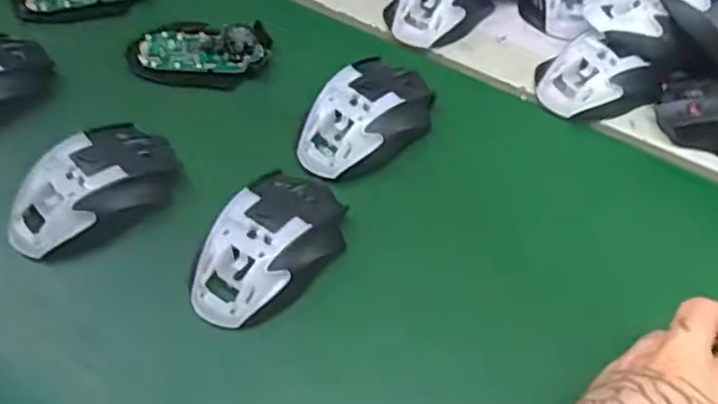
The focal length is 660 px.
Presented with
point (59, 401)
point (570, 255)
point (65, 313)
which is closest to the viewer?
point (59, 401)

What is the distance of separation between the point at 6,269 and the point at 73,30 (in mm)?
218

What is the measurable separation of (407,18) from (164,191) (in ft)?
0.811

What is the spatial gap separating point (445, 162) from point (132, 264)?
236mm

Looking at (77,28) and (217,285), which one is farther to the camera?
(77,28)

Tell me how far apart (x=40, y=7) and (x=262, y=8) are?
7.49 inches

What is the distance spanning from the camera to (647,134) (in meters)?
0.501

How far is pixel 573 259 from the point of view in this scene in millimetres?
516

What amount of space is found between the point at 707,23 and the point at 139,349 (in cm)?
44.9

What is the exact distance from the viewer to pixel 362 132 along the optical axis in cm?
46.6

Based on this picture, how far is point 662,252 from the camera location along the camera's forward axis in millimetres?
510

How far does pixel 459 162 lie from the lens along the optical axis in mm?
511

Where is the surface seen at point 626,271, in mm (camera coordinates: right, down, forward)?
(207, 54, 512)

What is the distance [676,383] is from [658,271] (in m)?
0.232

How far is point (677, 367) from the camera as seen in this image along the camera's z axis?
30.1 cm

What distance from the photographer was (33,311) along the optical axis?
1.365 feet

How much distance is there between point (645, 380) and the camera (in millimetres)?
302

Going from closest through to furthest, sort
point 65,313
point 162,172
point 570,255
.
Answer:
1. point 65,313
2. point 162,172
3. point 570,255

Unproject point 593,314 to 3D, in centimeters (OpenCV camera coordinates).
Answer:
(17.9, 8.6, 50.7)

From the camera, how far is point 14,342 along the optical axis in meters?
0.402

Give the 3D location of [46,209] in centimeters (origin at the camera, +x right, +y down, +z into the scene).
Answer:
(-20.4, 0.5, 43.6)

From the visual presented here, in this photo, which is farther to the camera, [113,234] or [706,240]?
[706,240]

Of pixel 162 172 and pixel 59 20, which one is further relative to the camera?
pixel 59 20
